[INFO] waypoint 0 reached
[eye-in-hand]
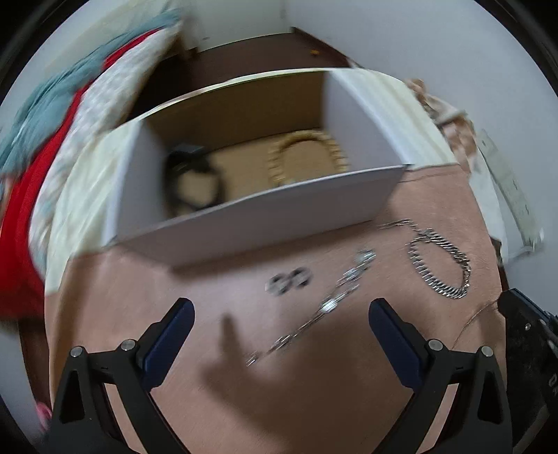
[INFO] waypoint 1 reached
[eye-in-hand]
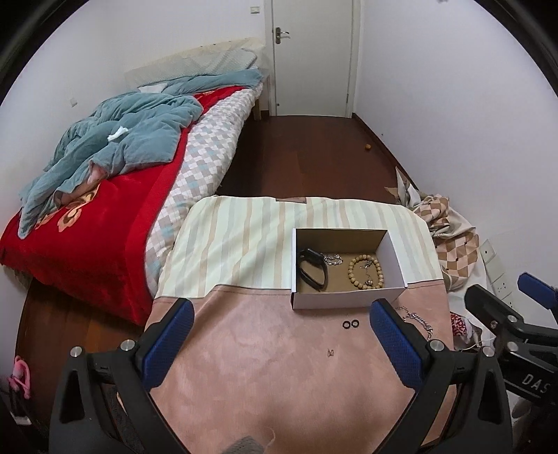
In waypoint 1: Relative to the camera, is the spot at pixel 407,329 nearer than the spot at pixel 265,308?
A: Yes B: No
A: Yes
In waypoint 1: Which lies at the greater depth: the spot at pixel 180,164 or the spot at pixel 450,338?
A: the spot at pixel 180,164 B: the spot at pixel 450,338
A: the spot at pixel 180,164
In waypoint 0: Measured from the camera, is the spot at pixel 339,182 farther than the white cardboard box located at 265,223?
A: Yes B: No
B: No
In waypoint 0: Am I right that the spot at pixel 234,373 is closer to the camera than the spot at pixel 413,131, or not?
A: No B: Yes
B: Yes
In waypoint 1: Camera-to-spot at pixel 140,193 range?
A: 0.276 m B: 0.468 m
B: 0.468 m
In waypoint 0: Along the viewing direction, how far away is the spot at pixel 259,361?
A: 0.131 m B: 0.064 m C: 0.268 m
A: 0.131 m
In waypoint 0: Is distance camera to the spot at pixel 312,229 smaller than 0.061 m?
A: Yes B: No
B: No
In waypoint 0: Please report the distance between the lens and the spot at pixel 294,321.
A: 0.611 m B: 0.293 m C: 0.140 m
C: 0.140 m
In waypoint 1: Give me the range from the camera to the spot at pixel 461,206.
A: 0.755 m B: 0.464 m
A: 0.755 m
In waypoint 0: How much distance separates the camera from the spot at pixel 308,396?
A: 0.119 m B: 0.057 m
A: 0.119 m
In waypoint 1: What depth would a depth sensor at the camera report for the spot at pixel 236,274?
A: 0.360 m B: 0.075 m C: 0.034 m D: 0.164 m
A: 0.360 m
